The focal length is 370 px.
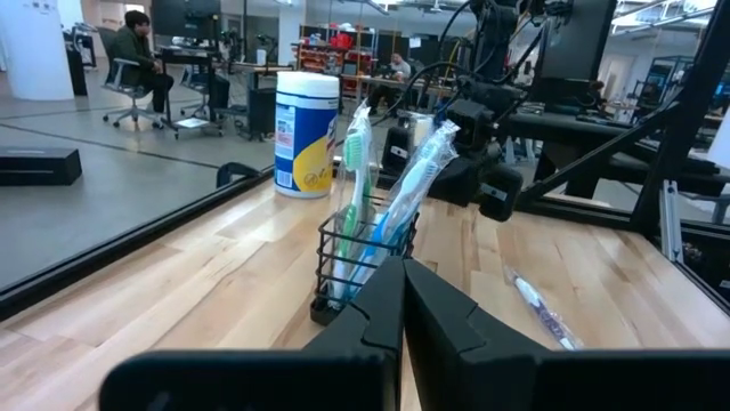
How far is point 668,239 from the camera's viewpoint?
721 mm

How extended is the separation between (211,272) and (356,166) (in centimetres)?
29.6

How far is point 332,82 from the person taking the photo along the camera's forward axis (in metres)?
0.721

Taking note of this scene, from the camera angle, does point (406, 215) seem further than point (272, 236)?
No

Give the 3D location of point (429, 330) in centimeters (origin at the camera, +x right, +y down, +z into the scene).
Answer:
(1.2, 2.4, 7.4)

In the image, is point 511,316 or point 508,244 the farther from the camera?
point 508,244

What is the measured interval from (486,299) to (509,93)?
0.288 meters

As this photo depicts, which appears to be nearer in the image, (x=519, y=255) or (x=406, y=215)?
(x=406, y=215)

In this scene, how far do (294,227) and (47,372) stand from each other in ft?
1.266

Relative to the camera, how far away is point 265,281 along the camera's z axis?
0.502 metres

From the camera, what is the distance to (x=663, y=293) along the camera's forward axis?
0.581 metres

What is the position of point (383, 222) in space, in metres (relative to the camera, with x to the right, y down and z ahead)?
(0.016, 0.013, 0.385)

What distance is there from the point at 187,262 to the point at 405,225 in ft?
1.085

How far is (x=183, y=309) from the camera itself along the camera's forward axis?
1.412 ft

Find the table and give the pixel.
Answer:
[245, 254]

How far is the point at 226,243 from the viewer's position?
58.5cm

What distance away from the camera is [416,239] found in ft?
2.225

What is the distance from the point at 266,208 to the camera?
28.95 inches
